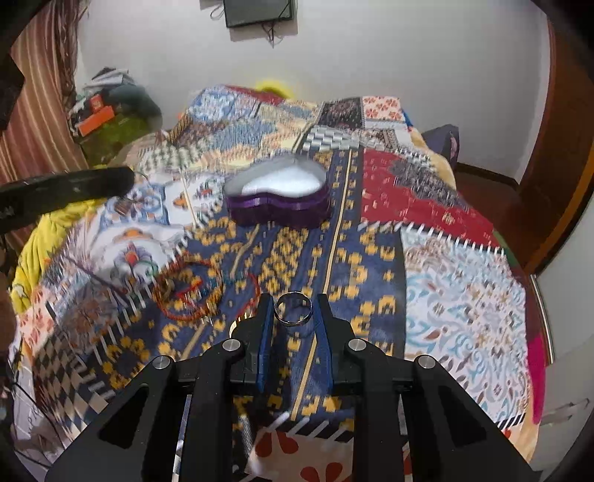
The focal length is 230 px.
The distance between the lens and point column 122, row 109 is 1071 mm.
A straight line from point column 278, row 365 to point column 176, row 69 would be 1792 mm long.
The range from the camera to point column 153, row 274 is 172 mm.
Comparing point column 176, row 69 with point column 457, row 364, the nearer to the camera is point column 457, row 364.
The distance from the camera to point column 132, row 288 is 153 mm.
